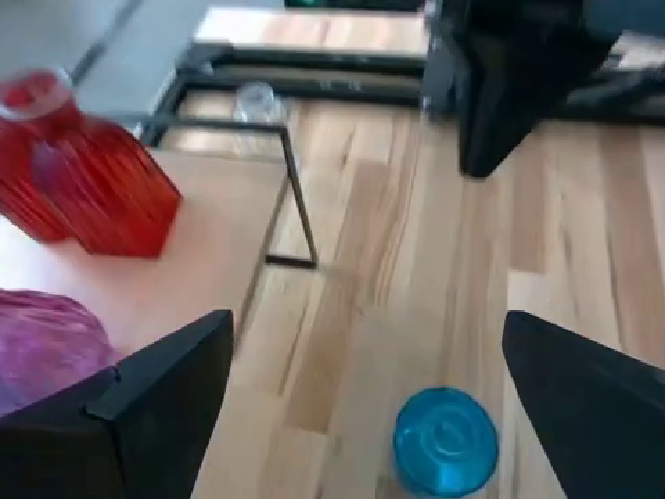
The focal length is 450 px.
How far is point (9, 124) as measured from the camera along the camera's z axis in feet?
0.751

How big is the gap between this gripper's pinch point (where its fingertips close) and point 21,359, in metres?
0.165

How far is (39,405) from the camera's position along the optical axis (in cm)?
6.3

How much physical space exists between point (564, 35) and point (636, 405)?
0.522ft

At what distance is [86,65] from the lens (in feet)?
7.030

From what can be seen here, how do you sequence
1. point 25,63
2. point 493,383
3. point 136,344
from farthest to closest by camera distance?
point 25,63, point 493,383, point 136,344

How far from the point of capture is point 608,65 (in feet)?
1.728

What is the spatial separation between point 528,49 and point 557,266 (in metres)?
0.282

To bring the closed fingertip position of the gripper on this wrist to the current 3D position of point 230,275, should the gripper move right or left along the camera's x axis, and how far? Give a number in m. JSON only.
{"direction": "left", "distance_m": 0.072}

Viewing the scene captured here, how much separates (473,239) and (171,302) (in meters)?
0.291

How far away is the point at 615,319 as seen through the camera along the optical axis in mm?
380

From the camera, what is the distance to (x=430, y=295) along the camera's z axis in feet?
1.343

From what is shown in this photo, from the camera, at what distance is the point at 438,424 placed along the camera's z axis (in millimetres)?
265

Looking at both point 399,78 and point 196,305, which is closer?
point 196,305

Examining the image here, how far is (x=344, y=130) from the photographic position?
531 mm

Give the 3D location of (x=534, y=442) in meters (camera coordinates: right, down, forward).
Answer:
(0.153, 0.147, 0.337)

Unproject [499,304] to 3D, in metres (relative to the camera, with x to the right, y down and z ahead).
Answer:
(0.149, 0.049, 0.398)

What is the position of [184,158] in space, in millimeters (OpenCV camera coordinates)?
(-107, -66, 325)

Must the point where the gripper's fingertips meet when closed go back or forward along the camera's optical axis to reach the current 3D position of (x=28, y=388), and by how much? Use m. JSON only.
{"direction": "forward", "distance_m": 0.085}

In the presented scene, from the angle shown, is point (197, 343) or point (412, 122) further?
point (412, 122)

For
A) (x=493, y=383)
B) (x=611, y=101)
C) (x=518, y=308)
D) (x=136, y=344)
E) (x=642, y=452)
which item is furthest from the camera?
(x=611, y=101)

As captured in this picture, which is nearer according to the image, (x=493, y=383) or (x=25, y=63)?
(x=493, y=383)

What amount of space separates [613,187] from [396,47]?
31.9 cm

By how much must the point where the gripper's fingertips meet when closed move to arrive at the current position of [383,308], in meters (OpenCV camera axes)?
(0.035, 0.033, 0.298)

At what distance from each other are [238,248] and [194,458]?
0.662ft

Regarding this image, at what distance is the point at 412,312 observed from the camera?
1.322ft

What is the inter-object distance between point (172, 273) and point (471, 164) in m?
0.184
